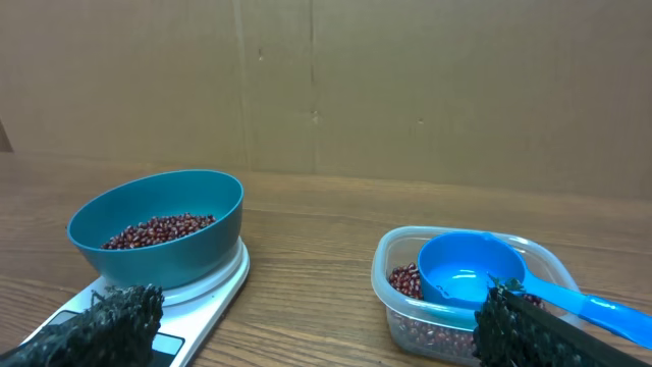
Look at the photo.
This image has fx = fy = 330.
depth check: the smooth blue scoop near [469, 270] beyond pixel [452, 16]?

no

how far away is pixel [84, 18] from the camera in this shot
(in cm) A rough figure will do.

66 centimeters

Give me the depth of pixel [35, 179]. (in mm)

673 millimeters

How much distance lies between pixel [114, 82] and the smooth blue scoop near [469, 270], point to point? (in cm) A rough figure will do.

76 centimeters

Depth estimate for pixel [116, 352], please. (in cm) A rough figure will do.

8 centimeters

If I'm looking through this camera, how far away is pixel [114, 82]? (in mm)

696 millimeters

